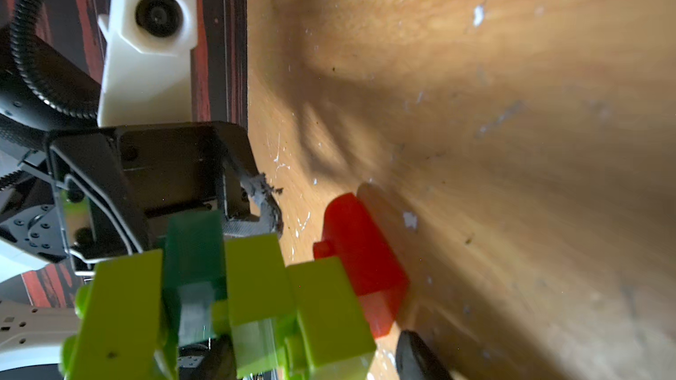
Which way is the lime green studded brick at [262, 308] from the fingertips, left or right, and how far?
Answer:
left 14 mm
